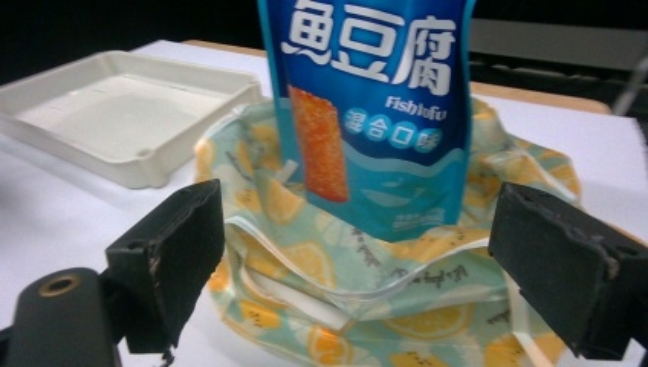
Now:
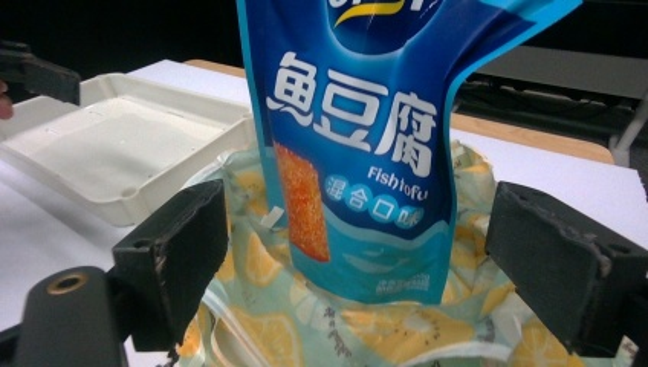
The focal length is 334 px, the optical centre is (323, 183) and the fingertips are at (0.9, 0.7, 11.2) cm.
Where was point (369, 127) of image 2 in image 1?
[386, 58]
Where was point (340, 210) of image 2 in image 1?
[359, 142]
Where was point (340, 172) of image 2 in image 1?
[359, 104]
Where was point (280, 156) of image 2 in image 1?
[297, 100]
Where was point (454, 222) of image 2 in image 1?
[468, 153]
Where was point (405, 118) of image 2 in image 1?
[422, 42]
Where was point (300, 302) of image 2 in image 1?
[327, 226]
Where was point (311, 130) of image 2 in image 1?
[328, 68]
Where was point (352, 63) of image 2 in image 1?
out of view
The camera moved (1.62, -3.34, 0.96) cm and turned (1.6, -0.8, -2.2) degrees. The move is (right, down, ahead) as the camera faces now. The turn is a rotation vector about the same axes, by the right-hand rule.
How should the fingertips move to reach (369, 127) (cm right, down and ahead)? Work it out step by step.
In image 1: (386, 58)
Lens distortion: small
Without the rotation = (386, 58) rotated by (-1.6, 0.8, 2.2) degrees = (395, 71)
Parallax in y = 71 - 127 = -56 px
Pixels from centre = 71 - 183 = -112 px
Depth = (focal length * move down - pixels from centre * move ahead) / parallax = (334 * (-3.34) - (-112) * 0.96) / (-56) = (-1115.56 - (-107.52)) / (-56) = -1008.04 / (-56) = 18.0 cm
Right of the camera = (x - centre x) * depth / focal length = (369 - 323) * 18.0 / 334 = 2.5 cm
Down from the camera = (y - centre y) * depth / focal length = (127 - 183) * 18.0 / 334 = -3.0 cm
Offset = (right, down, depth) - fingertips = (2.5, -3.0, 18.0) - (0.9, 0.7, 11.2) = (1.6, -3.7, 6.8) cm
If I closed now, would that point be between the fingertips? no
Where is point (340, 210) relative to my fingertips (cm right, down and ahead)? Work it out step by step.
In image 1: (359, 142)
Lens distortion: small
Without the rotation = (359, 142) rotated by (-1.6, 0.8, 2.2) degrees = (365, 153)
Parallax in y = 153 - 210 = -57 px
Pixels from centre = 153 - 183 = -30 px
Depth = (focal length * move down - pixels from centre * move ahead) / parallax = (334 * (-3.34) - (-30) * 0.96) / (-57) = (-1115.56 - (-28.8)) / (-57) = -1086.76 / (-57) = 19.1 cm
Right of the camera = (x - centre x) * depth / focal length = (340 - 323) * 19.1 / 334 = 1.0 cm
Down from the camera = (y - centre y) * depth / focal length = (210 - 183) * 19.1 / 334 = 1.5 cm
Offset = (right, down, depth) - fingertips = (1.0, 1.5, 19.1) - (0.9, 0.7, 11.2) = (0.1, 0.8, 7.9) cm
If I closed now, would that point be between the fingertips? no
